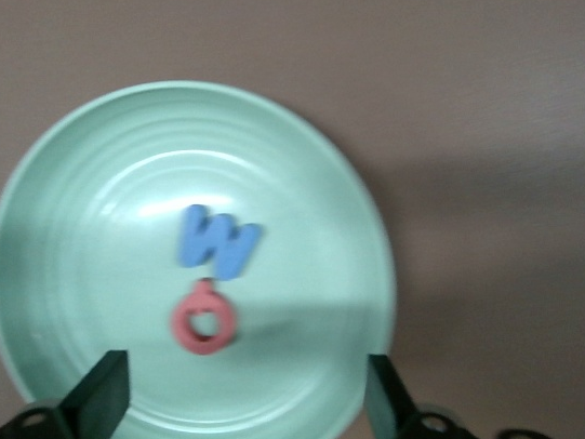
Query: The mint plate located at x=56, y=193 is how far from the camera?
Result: Estimated at 210 millimeters.
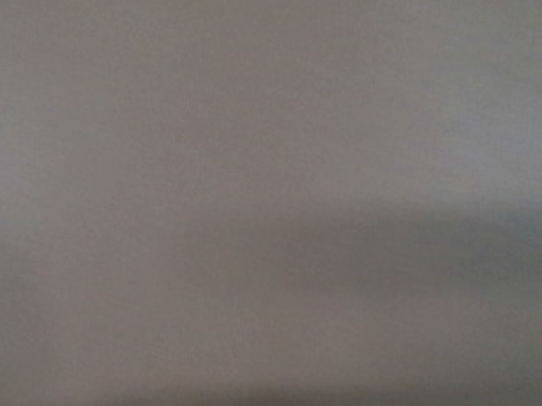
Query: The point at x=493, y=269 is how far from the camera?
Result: Estimated at 271 millimeters.
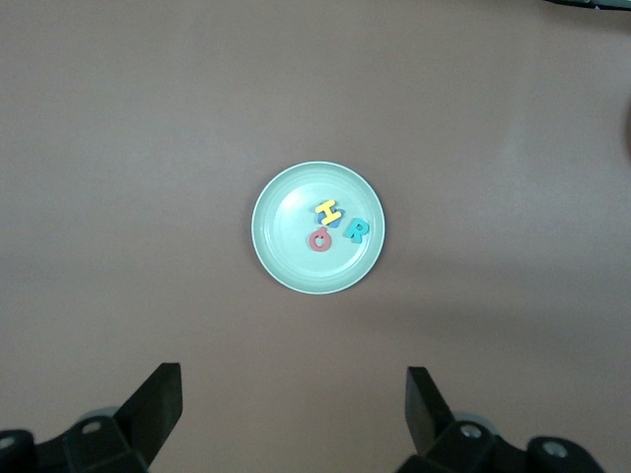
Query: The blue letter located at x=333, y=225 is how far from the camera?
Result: Estimated at 591 millimeters.
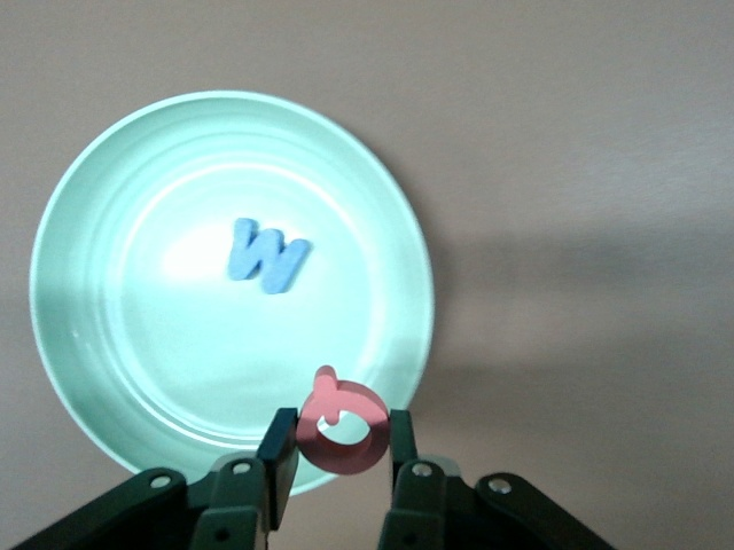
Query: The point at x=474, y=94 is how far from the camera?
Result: Estimated at 220 millimeters.
